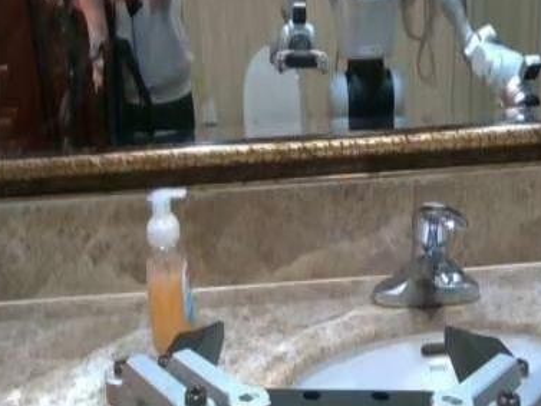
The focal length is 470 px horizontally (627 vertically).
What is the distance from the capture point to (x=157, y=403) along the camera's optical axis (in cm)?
14.3

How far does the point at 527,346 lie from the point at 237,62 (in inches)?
82.39

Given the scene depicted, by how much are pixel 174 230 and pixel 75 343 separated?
6.72 inches

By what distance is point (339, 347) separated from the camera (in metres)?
0.602

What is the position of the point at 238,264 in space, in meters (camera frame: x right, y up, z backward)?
(-0.048, -0.072, -0.740)

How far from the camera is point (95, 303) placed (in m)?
0.686

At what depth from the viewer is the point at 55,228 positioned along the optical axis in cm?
68.2

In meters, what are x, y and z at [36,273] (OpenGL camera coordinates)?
(-0.332, -0.074, -0.699)

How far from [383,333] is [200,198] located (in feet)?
1.000

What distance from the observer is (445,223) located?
0.606 metres

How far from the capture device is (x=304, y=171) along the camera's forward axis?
0.699 metres

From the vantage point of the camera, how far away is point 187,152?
64.7 cm

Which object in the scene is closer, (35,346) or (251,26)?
(35,346)

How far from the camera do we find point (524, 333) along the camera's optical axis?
1.971ft

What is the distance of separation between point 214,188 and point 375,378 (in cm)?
30.8

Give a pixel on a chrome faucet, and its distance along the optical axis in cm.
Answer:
[428,258], 63.7 cm

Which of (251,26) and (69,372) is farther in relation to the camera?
(251,26)

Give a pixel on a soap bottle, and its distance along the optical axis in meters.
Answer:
[168, 271], 0.575 meters

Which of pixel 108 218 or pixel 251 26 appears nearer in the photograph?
pixel 108 218
